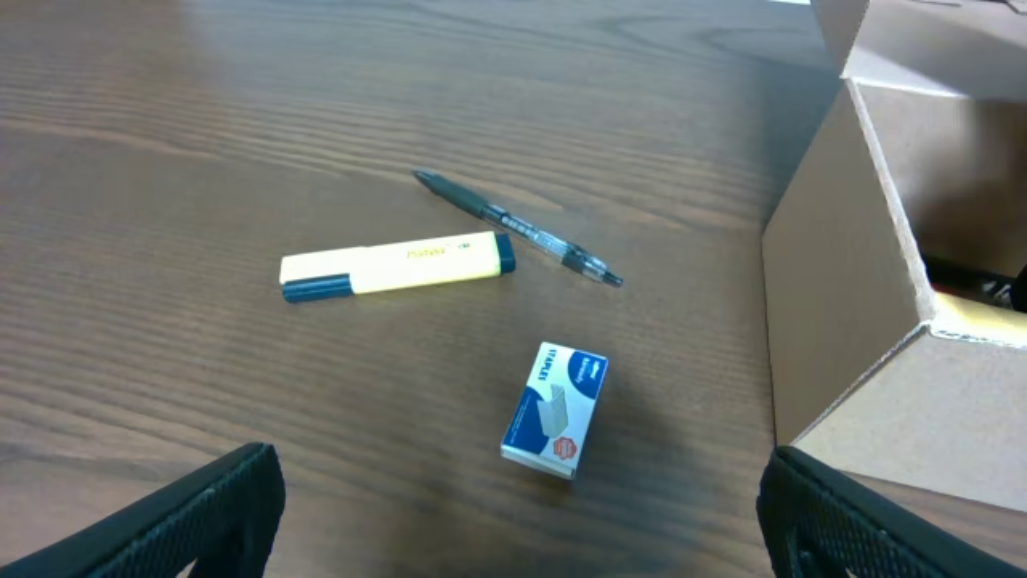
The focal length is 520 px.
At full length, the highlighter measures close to 11.6cm.
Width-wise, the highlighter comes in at 2.2cm.
